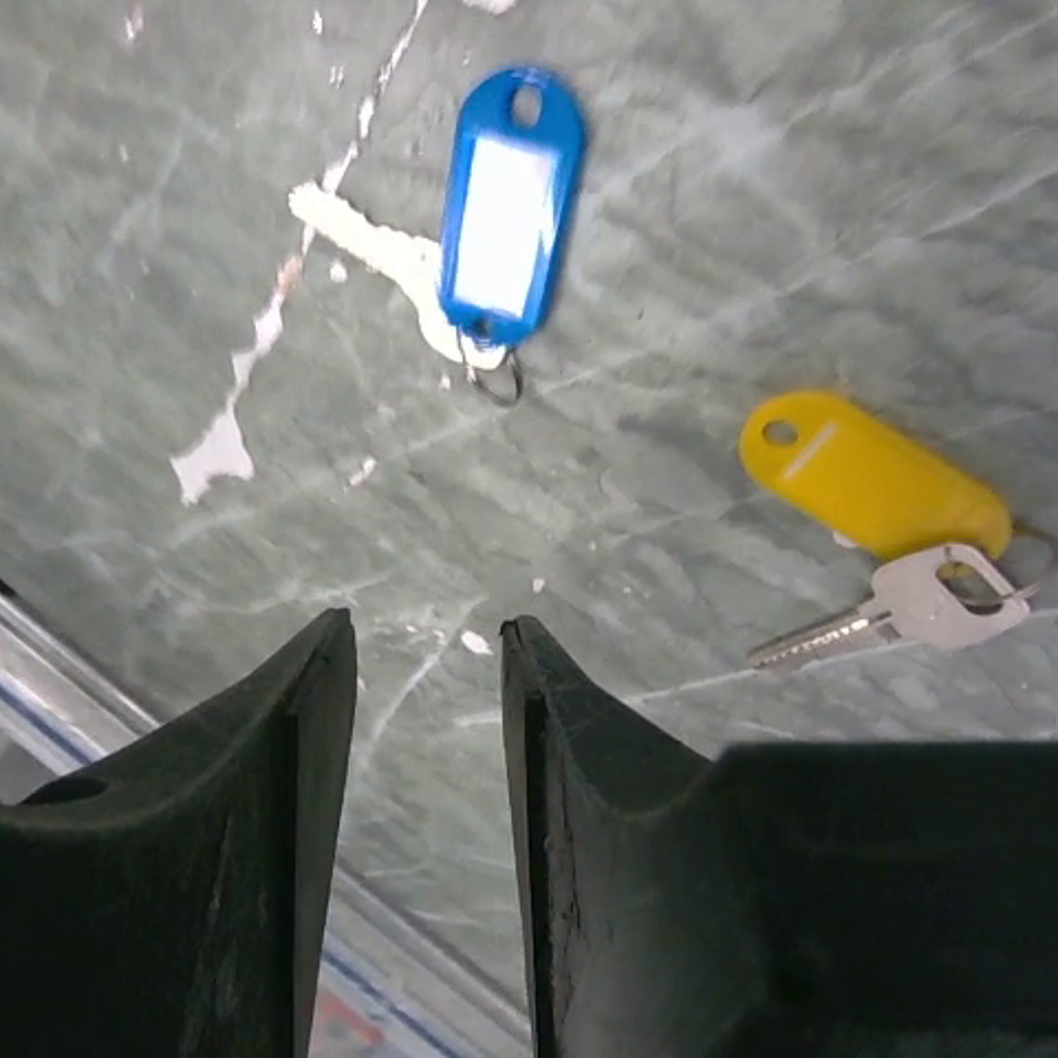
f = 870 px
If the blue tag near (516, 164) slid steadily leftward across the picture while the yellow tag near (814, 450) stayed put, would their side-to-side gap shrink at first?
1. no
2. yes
1.

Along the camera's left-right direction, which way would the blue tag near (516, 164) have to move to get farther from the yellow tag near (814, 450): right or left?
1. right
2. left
2.

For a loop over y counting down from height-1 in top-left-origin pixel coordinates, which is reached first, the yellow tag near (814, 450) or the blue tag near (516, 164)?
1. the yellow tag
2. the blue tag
1.

